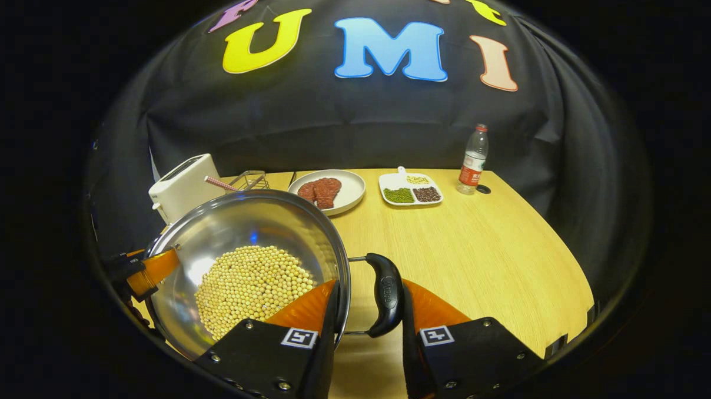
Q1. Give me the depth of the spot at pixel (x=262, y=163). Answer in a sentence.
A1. The depth of the spot at pixel (x=262, y=163) is 23.9 inches.

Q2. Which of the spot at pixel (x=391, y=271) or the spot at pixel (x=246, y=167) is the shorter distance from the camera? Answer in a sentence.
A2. Depth-wise, of the spot at pixel (x=391, y=271) and the spot at pixel (x=246, y=167), the nearer is the spot at pixel (x=391, y=271).

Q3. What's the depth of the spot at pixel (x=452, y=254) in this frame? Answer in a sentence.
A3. The camera is separated from the spot at pixel (x=452, y=254) by 11.8 inches.

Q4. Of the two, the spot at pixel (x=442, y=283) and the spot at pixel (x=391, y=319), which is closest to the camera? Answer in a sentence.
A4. Of the two, the spot at pixel (x=442, y=283) and the spot at pixel (x=391, y=319), the one nearest the camera is the spot at pixel (x=391, y=319).

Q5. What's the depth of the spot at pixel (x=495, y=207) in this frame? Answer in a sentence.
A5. The spot at pixel (x=495, y=207) is at a depth of 15.9 inches.

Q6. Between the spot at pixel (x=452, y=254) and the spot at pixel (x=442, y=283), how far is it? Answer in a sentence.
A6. The segment joining the spot at pixel (x=442, y=283) and the spot at pixel (x=452, y=254) has a length of 2.9 inches.

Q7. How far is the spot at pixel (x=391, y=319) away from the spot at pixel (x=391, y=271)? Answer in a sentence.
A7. As the crow flies, the spot at pixel (x=391, y=319) to the spot at pixel (x=391, y=271) is 1.6 inches.

